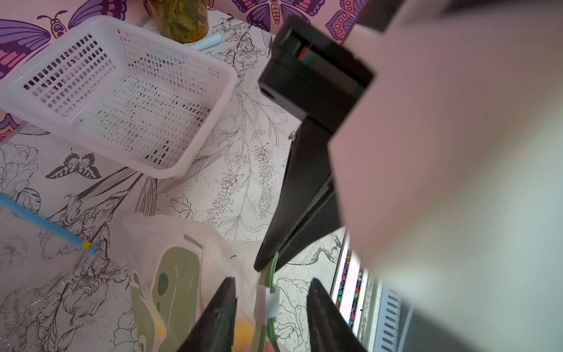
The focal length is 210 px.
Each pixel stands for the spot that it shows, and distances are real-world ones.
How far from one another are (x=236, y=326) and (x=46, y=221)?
406 mm

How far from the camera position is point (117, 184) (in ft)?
1.318

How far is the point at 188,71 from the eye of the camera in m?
0.456

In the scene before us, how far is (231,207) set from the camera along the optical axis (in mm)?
420

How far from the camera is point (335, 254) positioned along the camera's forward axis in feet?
1.370

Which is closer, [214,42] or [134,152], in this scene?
[134,152]

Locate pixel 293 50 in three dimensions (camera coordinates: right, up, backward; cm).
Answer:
(0.5, 4.7, -8.2)

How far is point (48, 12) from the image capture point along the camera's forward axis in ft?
1.342

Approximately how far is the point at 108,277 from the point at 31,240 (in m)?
0.152

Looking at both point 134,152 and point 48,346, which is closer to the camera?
point 48,346

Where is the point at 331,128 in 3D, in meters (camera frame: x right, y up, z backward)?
(0.019, 0.018, -0.082)

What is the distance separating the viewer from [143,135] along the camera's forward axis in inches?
17.42

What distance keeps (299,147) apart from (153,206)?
40.8 centimetres

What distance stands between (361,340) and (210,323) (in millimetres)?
410

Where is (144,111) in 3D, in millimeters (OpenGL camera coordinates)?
(-320, 141, -467)

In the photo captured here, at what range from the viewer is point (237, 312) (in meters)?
0.262

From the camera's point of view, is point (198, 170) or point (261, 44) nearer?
point (198, 170)

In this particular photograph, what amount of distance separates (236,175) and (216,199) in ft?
0.214

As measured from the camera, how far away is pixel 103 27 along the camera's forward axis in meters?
0.427

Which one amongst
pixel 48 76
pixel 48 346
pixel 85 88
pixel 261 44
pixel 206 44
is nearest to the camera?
pixel 48 346

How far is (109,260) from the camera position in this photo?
0.351 metres

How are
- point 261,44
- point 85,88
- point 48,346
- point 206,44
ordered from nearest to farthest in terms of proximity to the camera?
point 48,346, point 85,88, point 206,44, point 261,44

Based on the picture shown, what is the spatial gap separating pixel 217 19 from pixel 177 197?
1.796 ft
